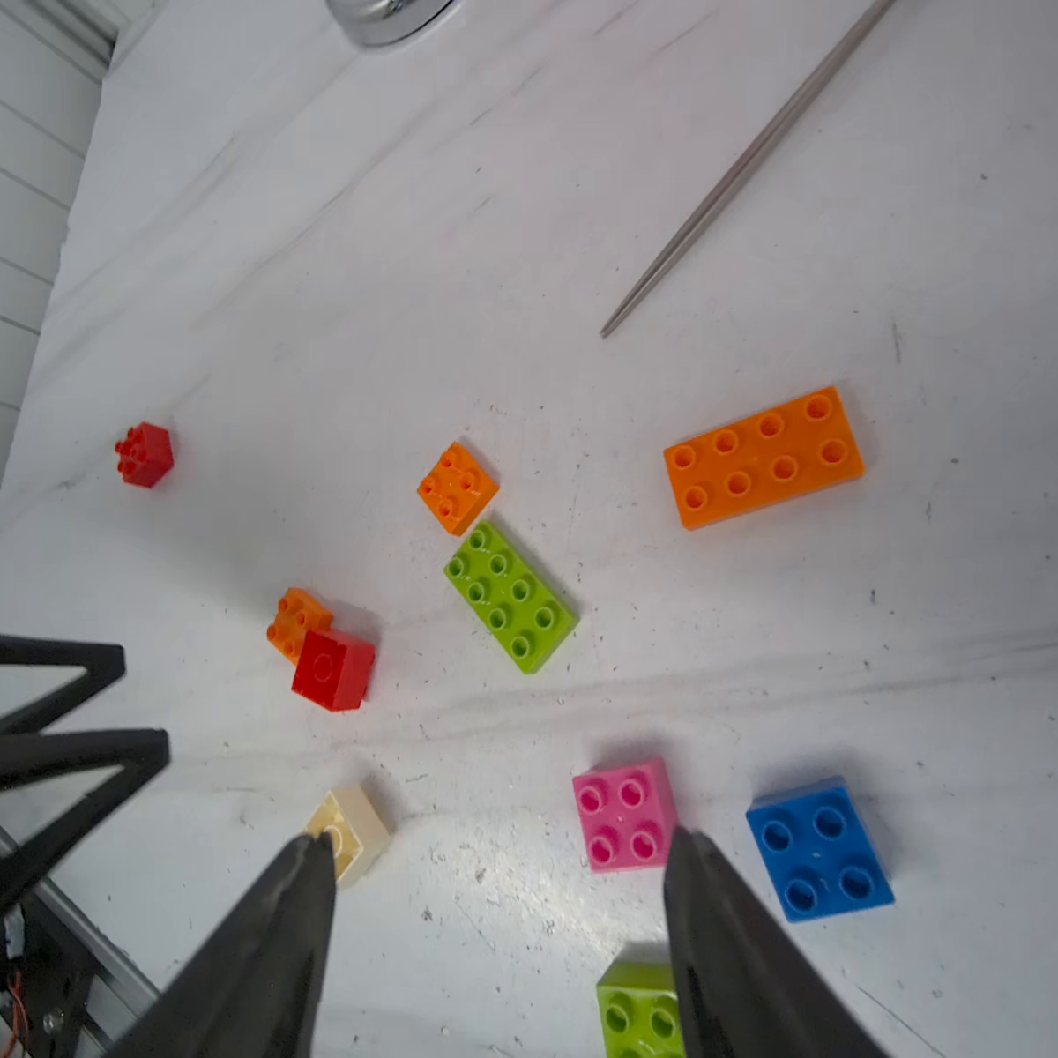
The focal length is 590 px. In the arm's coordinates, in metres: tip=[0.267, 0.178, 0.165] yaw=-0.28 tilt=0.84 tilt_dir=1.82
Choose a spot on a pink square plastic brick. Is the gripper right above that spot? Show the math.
Pink square plastic brick: at (624, 799)
Spot straight below the gripper: (696, 761)
Offset right in the image ≈ -0.022 m
Offset up in the image ≈ -0.011 m
Image right, in the arm's axes = (cos(yaw), sin(yaw)) = (cos(-0.28), sin(-0.28)) = (0.961, -0.276)
Image up, in the arm's axes = (-sin(yaw), cos(yaw)) = (0.276, 0.961)
Move = offset right × image right + offset up × image up = -0.022 × (0.961, -0.276) + (-0.011) × (0.276, 0.961) = (-0.024, -0.004) m
Target = tip + move = (0.267, 0.178) + (-0.024, -0.004) = (0.243, 0.174) m
Length of the move = √((-0.024)² + (-0.004)²) = 0.024 m
Lined up (within 0.02 m)? 0.024 ≥ 0.02, so no
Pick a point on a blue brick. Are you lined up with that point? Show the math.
Blue brick: at (807, 828)
Spot straight below the gripper: (696, 761)
Offset right in the image ≈ 0.036 m
Offset up in the image ≈ -0.014 m
Image right, in the arm's axes = (cos(yaw), sin(yaw)) = (cos(-0.28), sin(-0.28)) = (0.961, -0.276)
Image up, in the arm's axes = (-sin(yaw), cos(yaw)) = (0.276, 0.961)
Move = offset right × image right + offset up × image up = 0.036 × (0.961, -0.276) + (-0.014) × (0.276, 0.961) = (0.031, -0.023) m
Target = tip + move = (0.267, 0.178) + (0.031, -0.023) = (0.298, 0.155) m
Length of the move = √(0.031² + (-0.023)²) = 0.039 m
Lined up (within 0.02 m)? 0.039 ≥ 0.02, so no
